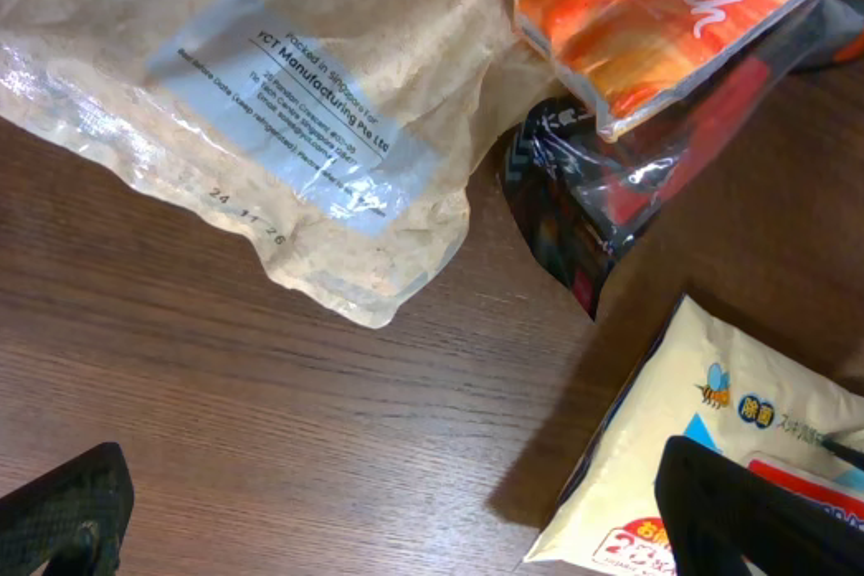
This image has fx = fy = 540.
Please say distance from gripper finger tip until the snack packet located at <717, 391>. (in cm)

The gap is 17.7 centimeters.

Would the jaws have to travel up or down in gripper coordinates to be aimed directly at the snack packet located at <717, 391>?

Move down.

